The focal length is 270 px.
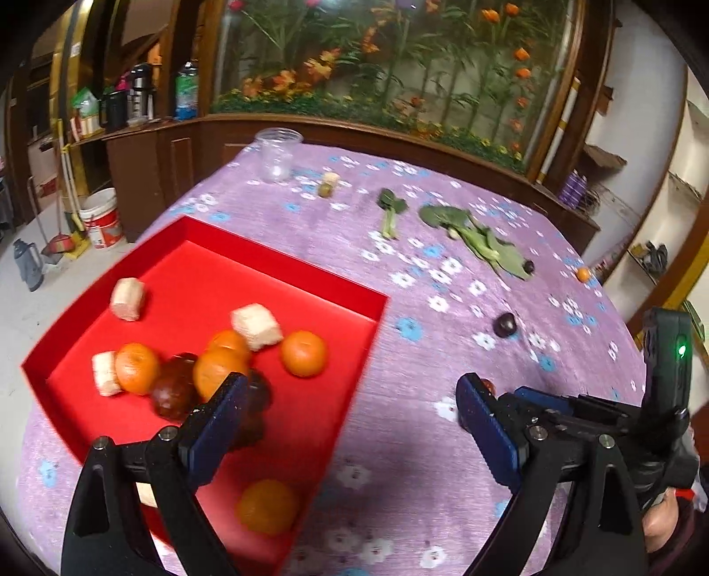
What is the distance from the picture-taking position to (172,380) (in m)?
0.14

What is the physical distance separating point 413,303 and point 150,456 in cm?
25.9

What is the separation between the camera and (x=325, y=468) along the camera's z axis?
0.14 m

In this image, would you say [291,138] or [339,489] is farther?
[291,138]

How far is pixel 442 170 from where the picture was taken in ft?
4.00

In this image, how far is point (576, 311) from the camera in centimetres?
35.0

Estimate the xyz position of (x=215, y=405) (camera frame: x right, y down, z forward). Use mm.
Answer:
(-49, 38, 82)

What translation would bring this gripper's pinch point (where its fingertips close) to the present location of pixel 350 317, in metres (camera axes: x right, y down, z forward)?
(-0.002, -0.017, 0.115)

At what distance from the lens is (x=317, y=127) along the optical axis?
108.3cm

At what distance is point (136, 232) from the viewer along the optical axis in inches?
49.53

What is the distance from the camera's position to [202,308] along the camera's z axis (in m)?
0.21

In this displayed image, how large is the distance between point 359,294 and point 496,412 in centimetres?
17.0

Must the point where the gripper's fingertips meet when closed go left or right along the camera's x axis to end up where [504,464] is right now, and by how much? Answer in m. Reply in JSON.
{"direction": "right", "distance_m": 0.046}

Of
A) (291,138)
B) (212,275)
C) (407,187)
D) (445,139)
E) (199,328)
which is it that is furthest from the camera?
(445,139)

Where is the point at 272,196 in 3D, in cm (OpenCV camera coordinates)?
(-12.7, -16.0, 39.2)

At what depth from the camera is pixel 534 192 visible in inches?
47.99

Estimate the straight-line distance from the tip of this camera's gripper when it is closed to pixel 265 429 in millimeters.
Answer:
82

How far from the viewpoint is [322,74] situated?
93.1 centimetres

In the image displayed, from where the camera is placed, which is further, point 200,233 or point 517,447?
point 200,233

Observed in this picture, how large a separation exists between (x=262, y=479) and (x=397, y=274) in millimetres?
240

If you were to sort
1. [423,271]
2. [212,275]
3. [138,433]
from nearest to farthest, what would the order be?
[138,433]
[212,275]
[423,271]

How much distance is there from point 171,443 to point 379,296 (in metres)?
0.19

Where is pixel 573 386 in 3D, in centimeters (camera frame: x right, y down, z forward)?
(26.4, 10.5, 23.6)

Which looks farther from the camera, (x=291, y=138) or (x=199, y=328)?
(x=291, y=138)

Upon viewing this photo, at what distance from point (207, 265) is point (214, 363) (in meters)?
0.15

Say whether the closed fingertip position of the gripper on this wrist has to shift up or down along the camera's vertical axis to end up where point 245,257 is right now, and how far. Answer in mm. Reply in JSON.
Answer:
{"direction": "up", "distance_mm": 75}

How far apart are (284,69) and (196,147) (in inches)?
23.55
